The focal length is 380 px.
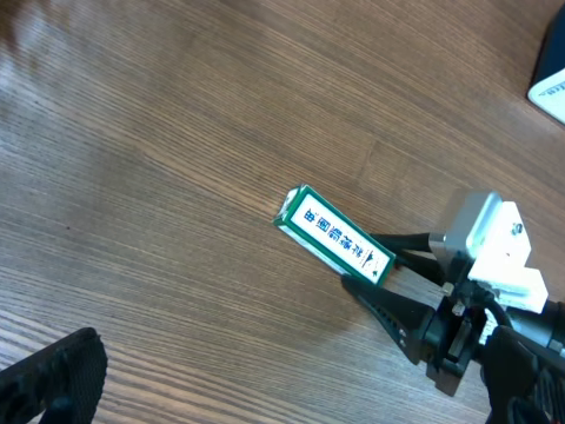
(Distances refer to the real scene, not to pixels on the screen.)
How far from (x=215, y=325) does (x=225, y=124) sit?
14.7 centimetres

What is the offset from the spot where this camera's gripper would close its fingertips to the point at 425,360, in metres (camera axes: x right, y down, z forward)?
(0.087, 0.059, 0.140)

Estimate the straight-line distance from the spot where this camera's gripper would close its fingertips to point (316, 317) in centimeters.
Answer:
21.1

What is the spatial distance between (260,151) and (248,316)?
124mm

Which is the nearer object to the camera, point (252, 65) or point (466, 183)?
point (252, 65)

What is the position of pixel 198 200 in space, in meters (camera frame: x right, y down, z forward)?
(-0.060, -0.008, 0.276)

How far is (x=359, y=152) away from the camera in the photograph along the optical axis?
31.6 cm

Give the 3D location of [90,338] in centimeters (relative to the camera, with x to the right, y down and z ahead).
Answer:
(-4.5, 3.0, 9.1)

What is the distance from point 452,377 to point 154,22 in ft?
1.001

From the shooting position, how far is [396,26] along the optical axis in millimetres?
332

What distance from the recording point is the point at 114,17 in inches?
10.42

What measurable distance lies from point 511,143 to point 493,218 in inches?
9.03

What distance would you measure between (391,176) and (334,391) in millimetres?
183

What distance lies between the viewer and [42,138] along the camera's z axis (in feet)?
0.818

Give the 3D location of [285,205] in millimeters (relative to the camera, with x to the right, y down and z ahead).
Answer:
(2, -5, 280)

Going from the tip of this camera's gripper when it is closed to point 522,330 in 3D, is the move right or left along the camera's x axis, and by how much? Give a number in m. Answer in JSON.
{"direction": "right", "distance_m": 0.134}

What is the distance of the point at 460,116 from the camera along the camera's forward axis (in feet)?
1.147

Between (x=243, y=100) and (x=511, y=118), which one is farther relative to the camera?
(x=511, y=118)

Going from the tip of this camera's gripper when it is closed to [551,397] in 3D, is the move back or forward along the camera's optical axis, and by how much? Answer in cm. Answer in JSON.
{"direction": "back", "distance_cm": 2.6}

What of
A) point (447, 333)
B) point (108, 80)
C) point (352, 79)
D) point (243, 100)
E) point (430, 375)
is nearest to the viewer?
point (447, 333)

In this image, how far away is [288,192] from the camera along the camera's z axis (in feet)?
0.971

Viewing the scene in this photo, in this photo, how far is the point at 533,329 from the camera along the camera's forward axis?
210mm

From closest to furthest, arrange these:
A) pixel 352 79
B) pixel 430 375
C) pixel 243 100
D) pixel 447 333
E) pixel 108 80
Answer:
pixel 447 333, pixel 430 375, pixel 108 80, pixel 243 100, pixel 352 79

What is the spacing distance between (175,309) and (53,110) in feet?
0.505

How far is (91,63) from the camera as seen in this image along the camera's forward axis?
259mm

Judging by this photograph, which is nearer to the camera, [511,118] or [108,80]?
[108,80]

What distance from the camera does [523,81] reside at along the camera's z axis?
375mm
